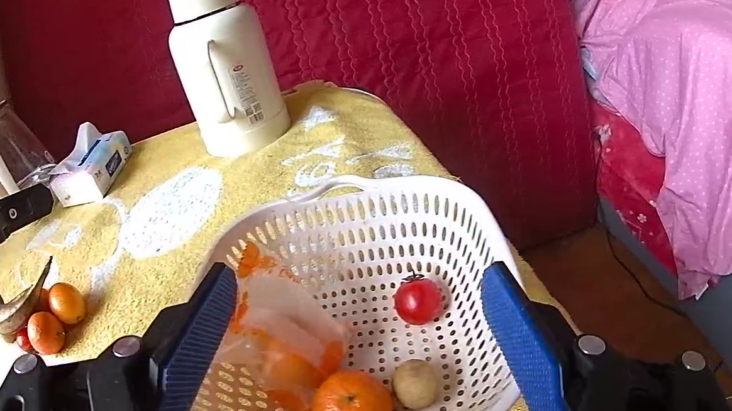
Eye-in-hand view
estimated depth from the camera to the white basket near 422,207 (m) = 0.239
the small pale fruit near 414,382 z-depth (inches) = 6.8
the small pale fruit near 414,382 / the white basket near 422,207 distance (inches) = 4.2
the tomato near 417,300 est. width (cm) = 3.0
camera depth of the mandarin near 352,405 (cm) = 15.8
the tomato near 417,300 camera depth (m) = 0.219
